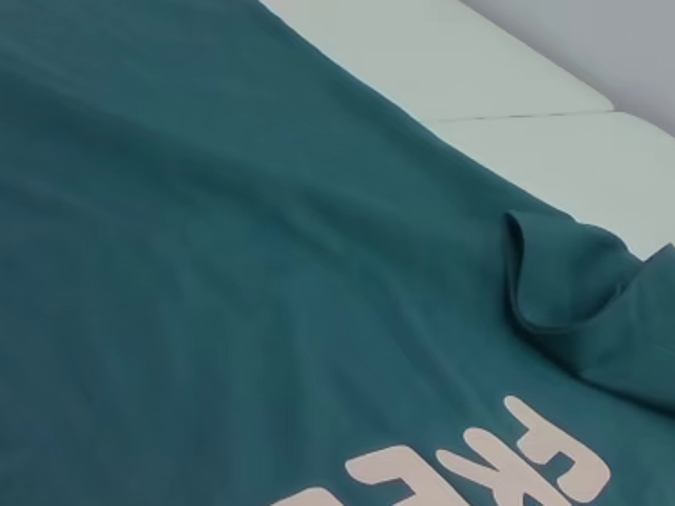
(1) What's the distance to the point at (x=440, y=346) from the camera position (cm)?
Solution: 43.3 centimeters
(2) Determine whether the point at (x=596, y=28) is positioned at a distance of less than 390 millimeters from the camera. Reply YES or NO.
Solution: NO
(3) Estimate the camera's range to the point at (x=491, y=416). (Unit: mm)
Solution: 405 millimeters
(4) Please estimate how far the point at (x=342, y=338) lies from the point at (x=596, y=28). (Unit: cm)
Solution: 56.7 centimeters
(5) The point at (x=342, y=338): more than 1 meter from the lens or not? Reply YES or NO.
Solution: NO
